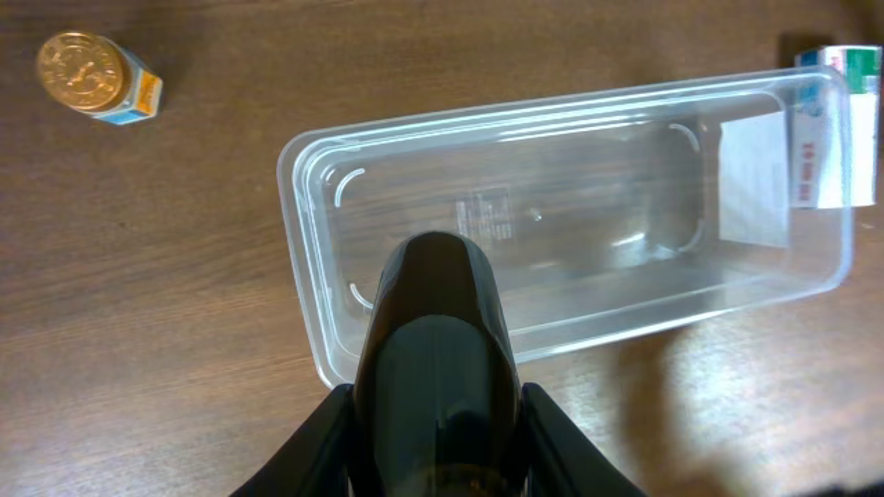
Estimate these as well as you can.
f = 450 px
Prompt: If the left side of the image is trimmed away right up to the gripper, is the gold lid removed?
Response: Yes

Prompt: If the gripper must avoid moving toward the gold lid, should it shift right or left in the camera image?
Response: Right

